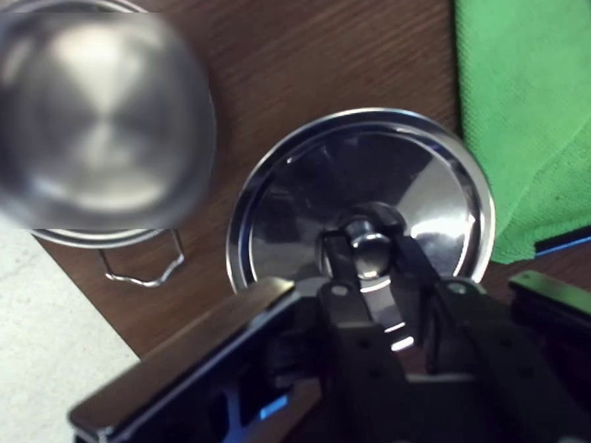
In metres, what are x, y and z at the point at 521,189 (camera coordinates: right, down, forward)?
(0.111, -0.016, 0.237)

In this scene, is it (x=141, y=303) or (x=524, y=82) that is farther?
(x=141, y=303)

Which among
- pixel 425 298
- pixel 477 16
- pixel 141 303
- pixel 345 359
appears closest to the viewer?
pixel 345 359

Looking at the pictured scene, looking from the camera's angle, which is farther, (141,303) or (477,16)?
(141,303)

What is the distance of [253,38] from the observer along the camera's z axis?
21.1cm

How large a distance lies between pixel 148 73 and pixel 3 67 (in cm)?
5.5

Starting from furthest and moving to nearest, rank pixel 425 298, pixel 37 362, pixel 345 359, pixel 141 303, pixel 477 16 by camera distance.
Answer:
1. pixel 37 362
2. pixel 141 303
3. pixel 477 16
4. pixel 425 298
5. pixel 345 359

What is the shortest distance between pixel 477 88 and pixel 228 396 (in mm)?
181

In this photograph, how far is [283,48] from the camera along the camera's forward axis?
0.700 ft

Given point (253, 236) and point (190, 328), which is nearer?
point (190, 328)

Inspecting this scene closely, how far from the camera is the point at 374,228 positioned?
0.562 feet

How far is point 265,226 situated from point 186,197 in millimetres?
42

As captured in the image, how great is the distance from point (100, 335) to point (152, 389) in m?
1.029

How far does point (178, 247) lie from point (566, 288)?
0.172 meters

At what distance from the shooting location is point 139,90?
0.692 ft

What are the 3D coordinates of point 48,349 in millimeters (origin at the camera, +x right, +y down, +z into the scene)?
(-520, 270, 1016)

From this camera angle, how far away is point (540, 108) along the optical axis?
0.227 meters

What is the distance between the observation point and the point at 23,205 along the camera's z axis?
20.2cm

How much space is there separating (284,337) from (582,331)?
6.9 cm

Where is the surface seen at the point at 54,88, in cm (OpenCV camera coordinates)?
(-10.3, -5.7, 20.6)

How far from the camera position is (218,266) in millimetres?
247

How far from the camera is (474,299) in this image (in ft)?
0.404

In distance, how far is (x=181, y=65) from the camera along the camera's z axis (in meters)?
0.199
